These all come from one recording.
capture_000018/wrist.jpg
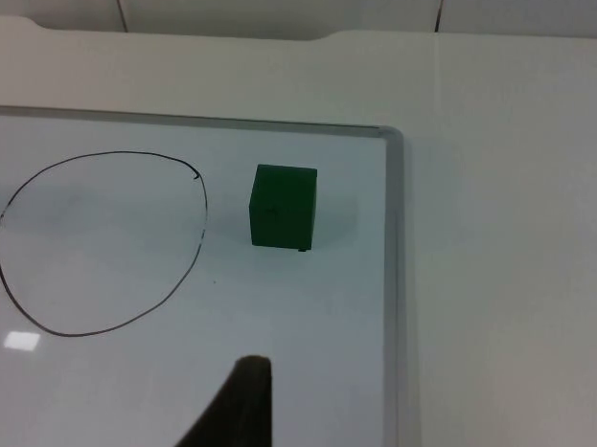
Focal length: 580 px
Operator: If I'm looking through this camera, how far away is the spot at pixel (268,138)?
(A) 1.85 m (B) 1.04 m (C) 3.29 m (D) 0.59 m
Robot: (D) 0.59 m
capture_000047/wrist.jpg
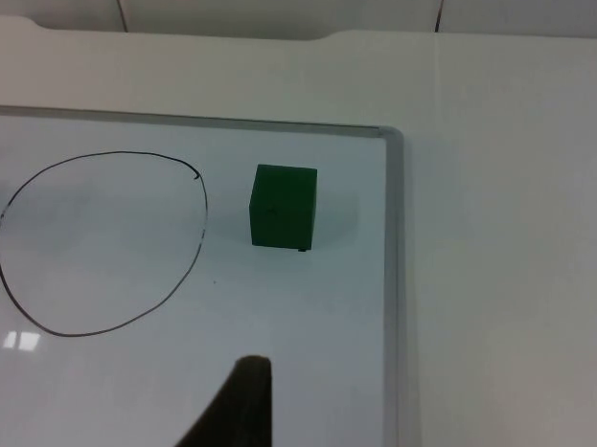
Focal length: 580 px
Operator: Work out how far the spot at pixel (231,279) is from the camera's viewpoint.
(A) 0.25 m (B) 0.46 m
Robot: (B) 0.46 m
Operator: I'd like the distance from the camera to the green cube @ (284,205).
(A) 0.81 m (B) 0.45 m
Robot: (B) 0.45 m
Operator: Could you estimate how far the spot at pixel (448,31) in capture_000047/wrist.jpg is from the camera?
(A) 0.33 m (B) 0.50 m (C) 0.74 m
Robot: (C) 0.74 m
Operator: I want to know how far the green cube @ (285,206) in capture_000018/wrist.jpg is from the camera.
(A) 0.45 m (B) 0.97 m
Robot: (A) 0.45 m
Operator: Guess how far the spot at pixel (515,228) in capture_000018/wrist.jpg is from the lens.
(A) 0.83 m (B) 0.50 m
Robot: (B) 0.50 m
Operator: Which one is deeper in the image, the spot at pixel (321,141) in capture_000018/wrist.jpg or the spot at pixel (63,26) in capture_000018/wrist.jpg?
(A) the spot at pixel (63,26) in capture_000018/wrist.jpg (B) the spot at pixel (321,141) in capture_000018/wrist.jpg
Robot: (A) the spot at pixel (63,26) in capture_000018/wrist.jpg
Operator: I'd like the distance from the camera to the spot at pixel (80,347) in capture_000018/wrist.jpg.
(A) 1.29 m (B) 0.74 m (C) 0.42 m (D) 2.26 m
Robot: (C) 0.42 m
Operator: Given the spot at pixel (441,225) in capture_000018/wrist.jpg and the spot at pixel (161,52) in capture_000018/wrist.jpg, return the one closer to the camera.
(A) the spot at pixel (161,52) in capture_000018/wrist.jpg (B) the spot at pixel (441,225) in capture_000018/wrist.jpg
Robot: (B) the spot at pixel (441,225) in capture_000018/wrist.jpg
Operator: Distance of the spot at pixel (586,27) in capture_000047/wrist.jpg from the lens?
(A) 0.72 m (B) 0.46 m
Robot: (A) 0.72 m
